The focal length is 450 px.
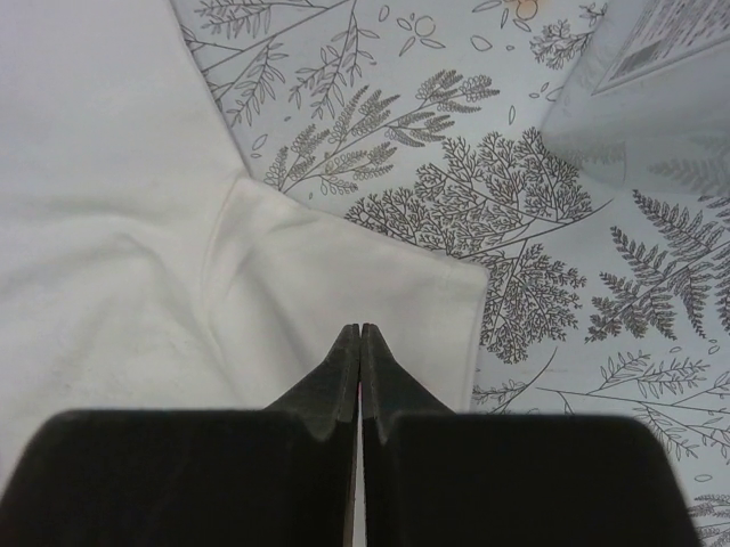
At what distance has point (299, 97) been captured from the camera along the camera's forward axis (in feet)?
0.635

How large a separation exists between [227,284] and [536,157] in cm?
15.0

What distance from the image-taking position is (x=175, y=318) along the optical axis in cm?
21.9

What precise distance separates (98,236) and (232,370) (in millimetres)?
90

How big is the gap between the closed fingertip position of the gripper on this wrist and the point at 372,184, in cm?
7.9

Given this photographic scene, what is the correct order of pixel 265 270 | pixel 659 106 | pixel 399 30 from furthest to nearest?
1. pixel 265 270
2. pixel 399 30
3. pixel 659 106

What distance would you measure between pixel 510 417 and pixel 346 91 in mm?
183

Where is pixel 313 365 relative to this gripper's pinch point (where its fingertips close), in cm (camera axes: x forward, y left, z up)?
(6.8, 2.4, -2.3)

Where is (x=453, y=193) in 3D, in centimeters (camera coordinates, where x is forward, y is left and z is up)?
(19.8, -3.9, 3.8)

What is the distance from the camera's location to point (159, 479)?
0.101ft

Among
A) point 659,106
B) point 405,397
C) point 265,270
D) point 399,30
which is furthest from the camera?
point 265,270

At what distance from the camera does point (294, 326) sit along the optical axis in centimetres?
21.4

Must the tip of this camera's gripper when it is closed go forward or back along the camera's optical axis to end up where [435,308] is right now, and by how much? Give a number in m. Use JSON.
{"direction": "forward", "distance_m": 0.057}

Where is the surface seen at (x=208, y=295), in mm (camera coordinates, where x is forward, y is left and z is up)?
(214, 75, -8)

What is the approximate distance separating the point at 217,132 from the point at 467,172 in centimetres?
11.1

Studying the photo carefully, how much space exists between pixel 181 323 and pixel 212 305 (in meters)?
0.019

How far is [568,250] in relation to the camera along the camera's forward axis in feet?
0.656

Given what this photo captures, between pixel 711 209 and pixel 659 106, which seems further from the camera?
pixel 711 209

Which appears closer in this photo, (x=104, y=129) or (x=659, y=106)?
(x=659, y=106)

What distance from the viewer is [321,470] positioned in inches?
1.88

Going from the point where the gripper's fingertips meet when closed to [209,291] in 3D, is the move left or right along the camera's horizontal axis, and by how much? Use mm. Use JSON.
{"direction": "left", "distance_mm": 73}

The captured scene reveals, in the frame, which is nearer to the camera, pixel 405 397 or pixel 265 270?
pixel 405 397

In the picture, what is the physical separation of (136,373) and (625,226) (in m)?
0.245

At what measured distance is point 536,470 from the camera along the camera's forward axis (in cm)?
3.1

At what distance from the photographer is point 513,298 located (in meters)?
0.206

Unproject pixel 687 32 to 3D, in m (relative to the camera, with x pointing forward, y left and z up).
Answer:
(0.106, -0.077, 0.059)

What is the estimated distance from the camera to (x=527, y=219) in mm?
198
